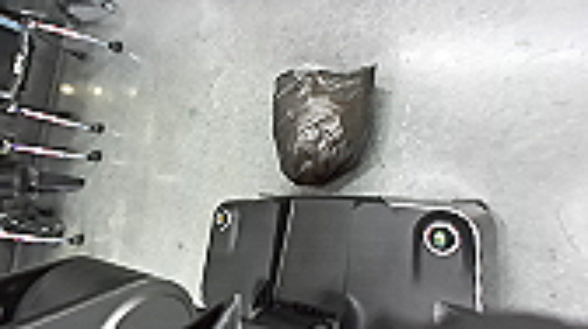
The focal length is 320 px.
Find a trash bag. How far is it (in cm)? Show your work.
Location: (320, 96)
Opposite edges: (323, 71), (323, 183)
Size in pixels = 183 - 71 = 112 px
True size: about 30.5 cm
Distance = focal length * true size / size in pixels = 320 * 30.5 / 112 = 87.1 cm
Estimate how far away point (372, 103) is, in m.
0.956
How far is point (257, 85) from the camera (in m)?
1.240
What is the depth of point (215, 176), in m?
1.306
